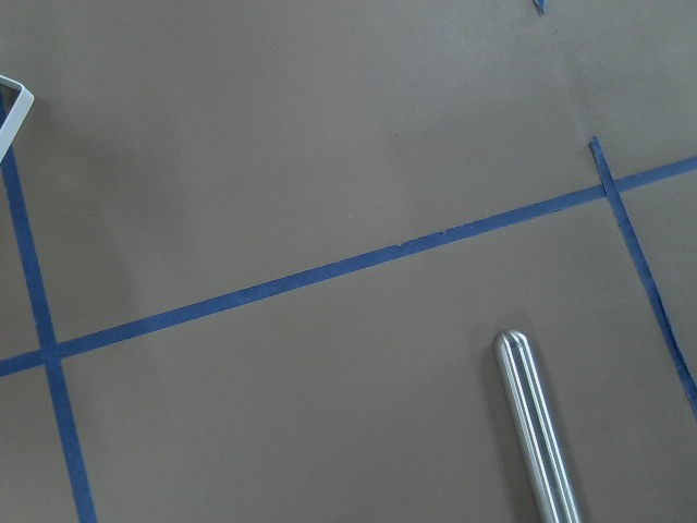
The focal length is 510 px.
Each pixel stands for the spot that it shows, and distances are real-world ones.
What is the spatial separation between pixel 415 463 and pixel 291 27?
31.9 cm

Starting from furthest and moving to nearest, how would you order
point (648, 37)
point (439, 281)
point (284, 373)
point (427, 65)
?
point (648, 37) > point (427, 65) > point (439, 281) > point (284, 373)

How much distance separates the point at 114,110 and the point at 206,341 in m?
0.172

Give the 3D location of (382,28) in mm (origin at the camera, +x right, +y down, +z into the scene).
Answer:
(25, -177, 381)

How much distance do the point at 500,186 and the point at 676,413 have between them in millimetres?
200

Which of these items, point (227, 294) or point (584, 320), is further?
point (584, 320)

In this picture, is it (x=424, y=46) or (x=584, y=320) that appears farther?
(x=424, y=46)

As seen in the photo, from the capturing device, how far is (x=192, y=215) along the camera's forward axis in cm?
34.2

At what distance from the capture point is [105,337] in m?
0.323

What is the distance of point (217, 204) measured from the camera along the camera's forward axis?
34.6 centimetres

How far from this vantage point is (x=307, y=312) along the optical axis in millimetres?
339

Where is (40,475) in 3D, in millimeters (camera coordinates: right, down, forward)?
(-187, 128, 306)

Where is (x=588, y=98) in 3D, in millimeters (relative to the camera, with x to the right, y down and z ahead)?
(184, -128, 389)

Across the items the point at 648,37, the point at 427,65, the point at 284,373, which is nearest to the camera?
the point at 284,373

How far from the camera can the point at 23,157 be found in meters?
0.337

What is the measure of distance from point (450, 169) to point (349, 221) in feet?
0.277

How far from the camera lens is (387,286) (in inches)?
13.68

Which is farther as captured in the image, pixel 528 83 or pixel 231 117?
pixel 528 83

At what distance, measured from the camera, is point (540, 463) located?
0.327 m

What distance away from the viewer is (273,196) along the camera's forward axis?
35.0 centimetres

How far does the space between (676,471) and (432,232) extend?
234 millimetres

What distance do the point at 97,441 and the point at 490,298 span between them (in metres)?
0.271

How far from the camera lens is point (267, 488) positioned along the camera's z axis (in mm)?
317
